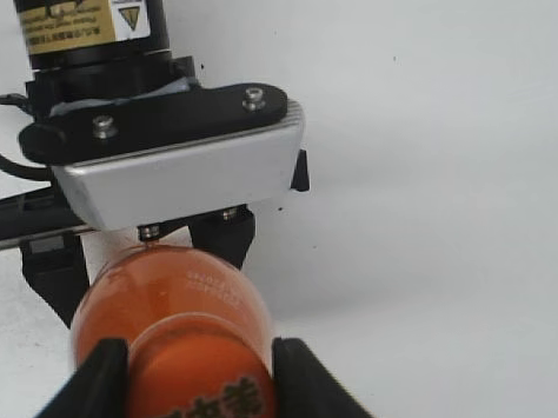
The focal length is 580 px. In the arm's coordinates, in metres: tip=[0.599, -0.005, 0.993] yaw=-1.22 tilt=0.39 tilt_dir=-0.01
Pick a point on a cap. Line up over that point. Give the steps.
Cap: at (200, 412)
Going straight down, the gripper lands at: (201, 382)
Gap right in the picture ≈ -0.003 m
Gap up in the picture ≈ 0.000 m
Picture right, in the arm's axes = (cos(yaw), sin(yaw)) = (cos(-1.22), sin(-1.22)) = (0.344, -0.939)
Picture up, in the arm's axes = (-sin(yaw), cos(yaw)) = (0.939, 0.344)
Move = gap right × picture right + gap up × picture up = -0.003 × (0.344, -0.939) + 0.000 × (0.939, 0.344) = (-0.001, 0.003) m
New position = tip + move = (0.599, -0.005) + (-0.001, 0.003) = (0.598, -0.002) m
Distance to move = √((-0.001)² + 0.003²) = 0.003 m
Lined up already (within 0.02 m)? 0.003 < 0.02, so yes
